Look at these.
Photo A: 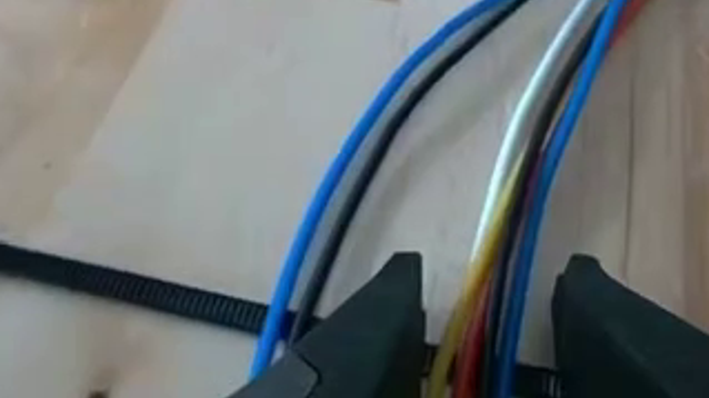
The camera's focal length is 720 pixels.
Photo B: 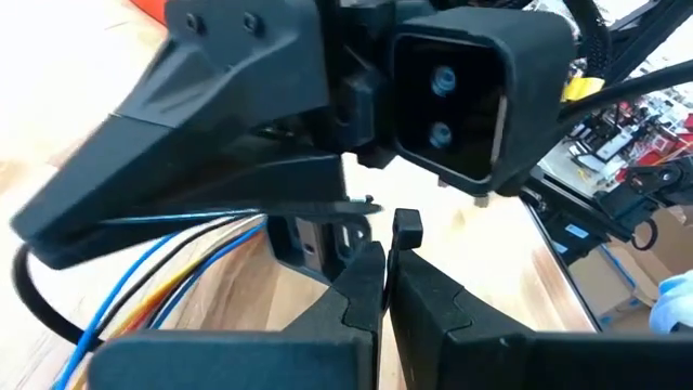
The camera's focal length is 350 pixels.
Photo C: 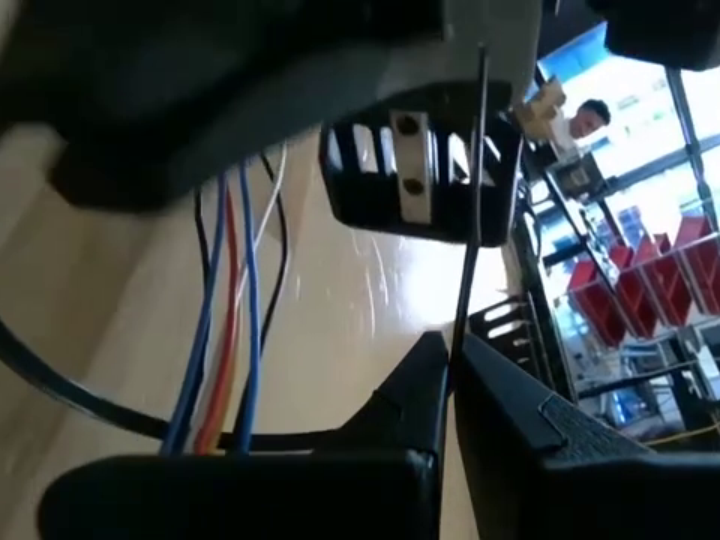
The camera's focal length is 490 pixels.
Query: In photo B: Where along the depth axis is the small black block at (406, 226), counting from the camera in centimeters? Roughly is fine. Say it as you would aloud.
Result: Ten centimetres
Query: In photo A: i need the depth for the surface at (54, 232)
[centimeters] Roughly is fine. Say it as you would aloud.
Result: Twelve centimetres
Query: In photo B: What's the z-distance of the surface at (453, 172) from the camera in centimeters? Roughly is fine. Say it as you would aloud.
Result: Twelve centimetres
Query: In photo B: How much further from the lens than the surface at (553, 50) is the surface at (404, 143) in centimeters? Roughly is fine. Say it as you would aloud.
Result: Four centimetres
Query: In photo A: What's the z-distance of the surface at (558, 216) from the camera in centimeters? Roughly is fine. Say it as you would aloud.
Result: Twelve centimetres
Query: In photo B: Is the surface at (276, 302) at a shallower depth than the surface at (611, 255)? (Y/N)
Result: Y
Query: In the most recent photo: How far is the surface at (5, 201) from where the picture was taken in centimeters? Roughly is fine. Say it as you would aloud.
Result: Thirteen centimetres
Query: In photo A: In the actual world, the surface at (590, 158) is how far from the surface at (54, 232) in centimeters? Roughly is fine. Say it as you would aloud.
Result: Nine centimetres
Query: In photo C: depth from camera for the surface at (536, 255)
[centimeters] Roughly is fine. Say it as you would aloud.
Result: Fifty-two centimetres
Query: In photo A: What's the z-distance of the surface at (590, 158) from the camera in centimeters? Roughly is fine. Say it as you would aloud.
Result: Thirteen centimetres
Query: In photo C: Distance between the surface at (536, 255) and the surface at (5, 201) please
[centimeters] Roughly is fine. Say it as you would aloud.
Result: Forty-eight centimetres
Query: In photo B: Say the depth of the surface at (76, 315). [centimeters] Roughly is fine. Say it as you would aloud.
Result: Fourteen centimetres
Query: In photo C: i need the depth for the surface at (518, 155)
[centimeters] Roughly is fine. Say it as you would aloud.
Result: Twelve centimetres
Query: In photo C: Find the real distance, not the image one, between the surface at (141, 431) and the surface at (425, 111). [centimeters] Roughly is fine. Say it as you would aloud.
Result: Eleven centimetres
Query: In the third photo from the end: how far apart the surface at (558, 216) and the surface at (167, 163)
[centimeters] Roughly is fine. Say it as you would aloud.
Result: Seven centimetres
